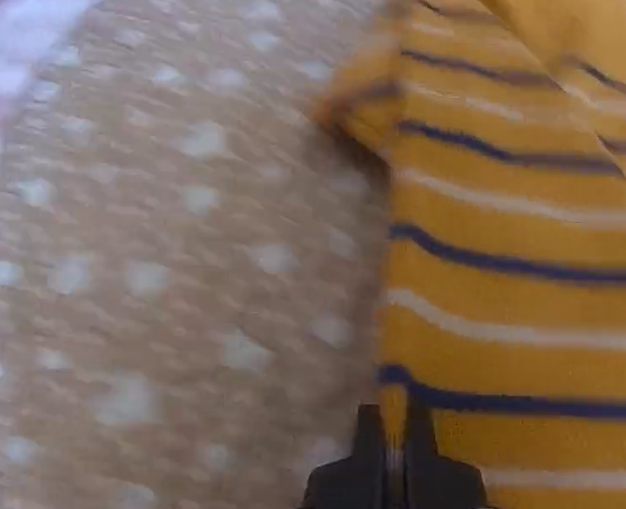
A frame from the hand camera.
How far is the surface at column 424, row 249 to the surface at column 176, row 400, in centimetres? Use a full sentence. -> The real-world distance between the surface at column 424, row 249 and the surface at column 176, row 400 is approximately 7.8 cm.
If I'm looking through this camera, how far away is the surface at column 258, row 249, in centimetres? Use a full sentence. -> Seen from the camera, the surface at column 258, row 249 lies at a depth of 16.0 cm.
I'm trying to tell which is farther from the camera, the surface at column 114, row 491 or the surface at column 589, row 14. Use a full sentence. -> Between the surface at column 114, row 491 and the surface at column 589, row 14, the greater distance from the camera belongs to the surface at column 589, row 14.
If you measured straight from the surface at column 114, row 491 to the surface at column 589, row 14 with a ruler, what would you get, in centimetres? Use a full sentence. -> The direct distance between the surface at column 114, row 491 and the surface at column 589, row 14 works out to 30.5 cm.
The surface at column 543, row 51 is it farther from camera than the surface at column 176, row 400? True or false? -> True
